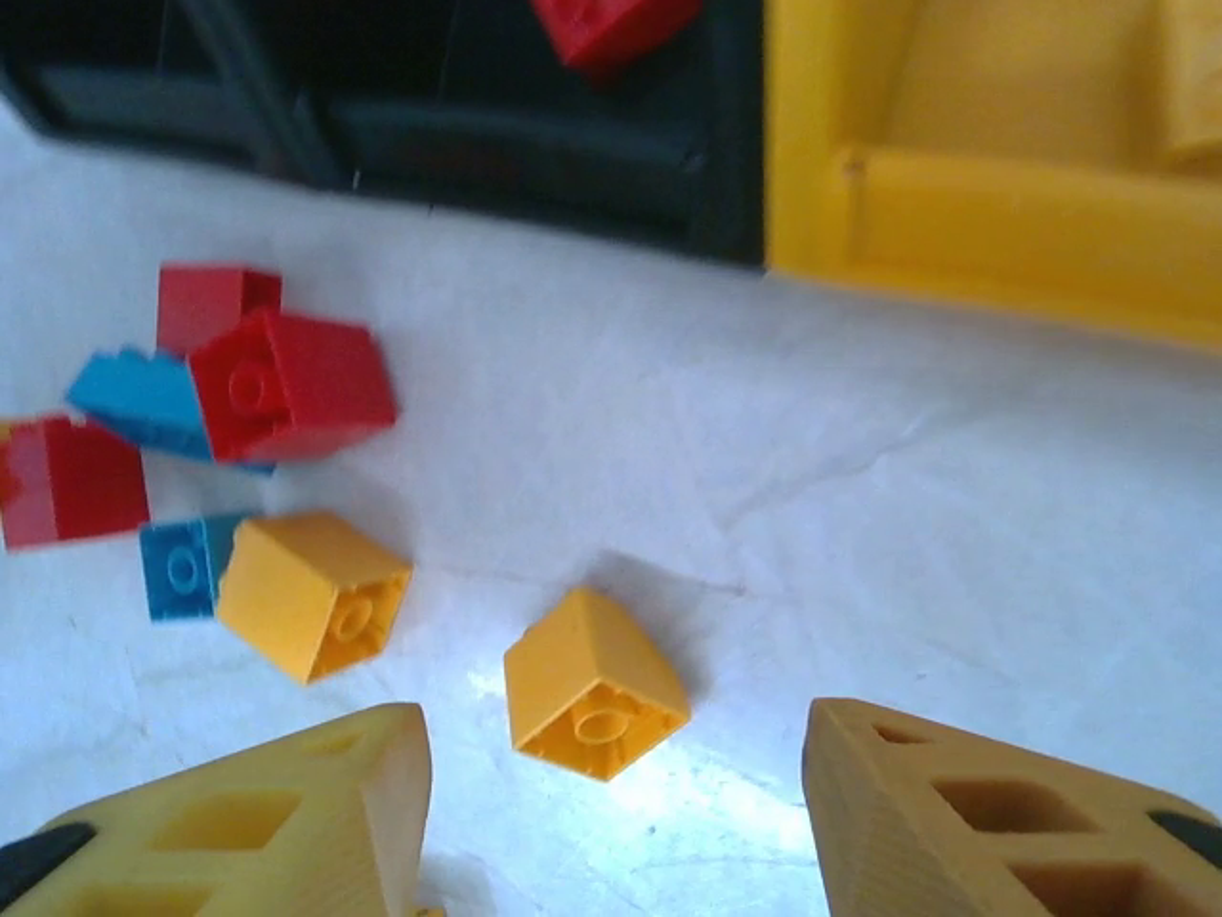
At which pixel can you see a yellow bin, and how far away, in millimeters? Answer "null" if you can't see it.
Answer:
column 993, row 213, 121 mm
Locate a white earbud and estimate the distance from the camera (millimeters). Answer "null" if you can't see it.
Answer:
null
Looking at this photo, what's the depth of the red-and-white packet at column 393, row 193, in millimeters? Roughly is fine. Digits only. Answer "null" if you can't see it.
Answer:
null
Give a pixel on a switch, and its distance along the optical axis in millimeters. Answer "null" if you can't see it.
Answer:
null
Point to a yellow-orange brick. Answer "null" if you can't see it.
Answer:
column 594, row 684
